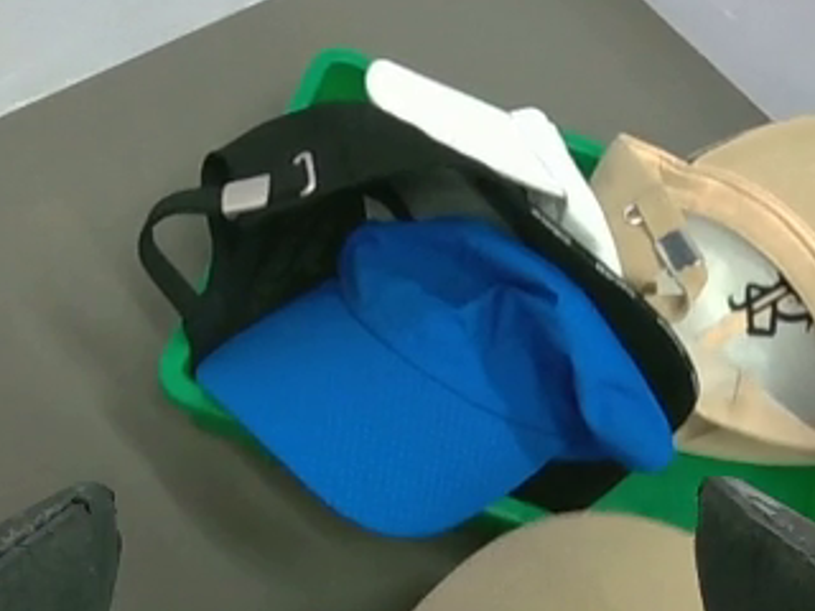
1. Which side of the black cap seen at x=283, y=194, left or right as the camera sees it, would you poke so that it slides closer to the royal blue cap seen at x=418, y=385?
left
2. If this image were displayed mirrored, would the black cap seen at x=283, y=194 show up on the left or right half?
right
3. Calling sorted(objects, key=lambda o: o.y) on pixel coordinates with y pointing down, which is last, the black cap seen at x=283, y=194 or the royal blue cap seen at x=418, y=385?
the royal blue cap
